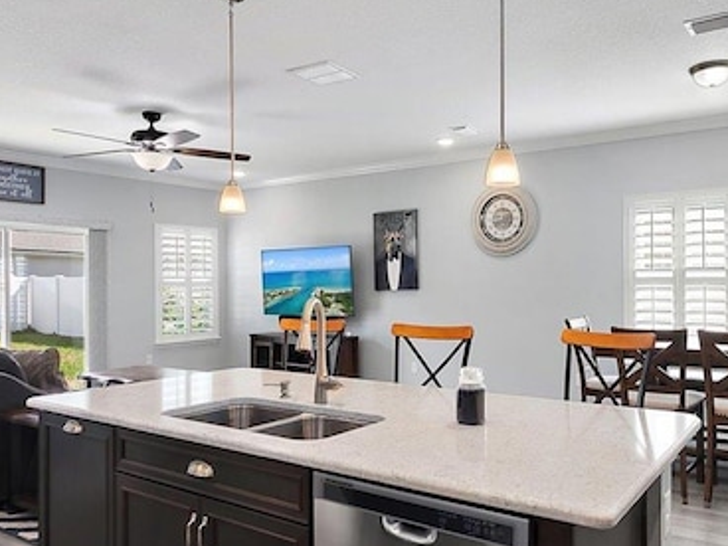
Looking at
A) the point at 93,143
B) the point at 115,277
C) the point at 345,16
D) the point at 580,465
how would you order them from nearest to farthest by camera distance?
the point at 580,465
the point at 345,16
the point at 93,143
the point at 115,277

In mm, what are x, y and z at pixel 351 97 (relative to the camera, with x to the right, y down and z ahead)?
(-78, -1256, 4717)

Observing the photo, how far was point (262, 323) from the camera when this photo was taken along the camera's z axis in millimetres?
8330

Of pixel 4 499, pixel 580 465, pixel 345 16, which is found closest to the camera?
pixel 580 465

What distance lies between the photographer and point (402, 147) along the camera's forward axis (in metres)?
6.33

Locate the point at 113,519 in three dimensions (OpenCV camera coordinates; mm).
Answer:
(-819, 817, 2234)

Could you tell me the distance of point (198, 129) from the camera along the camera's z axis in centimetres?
575

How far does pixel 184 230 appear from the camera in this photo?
27.4 ft

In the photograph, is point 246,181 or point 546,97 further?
point 246,181

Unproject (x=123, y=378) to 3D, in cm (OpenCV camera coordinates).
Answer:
(-180, 80, 511)

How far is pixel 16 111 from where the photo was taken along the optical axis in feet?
17.3

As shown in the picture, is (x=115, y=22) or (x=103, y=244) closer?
(x=115, y=22)

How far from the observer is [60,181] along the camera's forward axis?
716cm

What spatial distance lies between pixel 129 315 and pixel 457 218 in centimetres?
395

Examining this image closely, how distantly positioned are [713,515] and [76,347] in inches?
260

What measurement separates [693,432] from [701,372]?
8.42 feet

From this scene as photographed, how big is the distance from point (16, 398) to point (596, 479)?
12.5 ft

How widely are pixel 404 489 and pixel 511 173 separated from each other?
1.46 m

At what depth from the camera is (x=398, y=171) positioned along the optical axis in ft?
23.1

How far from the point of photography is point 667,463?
61.4 inches

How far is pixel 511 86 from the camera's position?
438cm

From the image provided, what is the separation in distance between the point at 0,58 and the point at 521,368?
4671 mm

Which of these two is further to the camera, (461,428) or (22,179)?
(22,179)
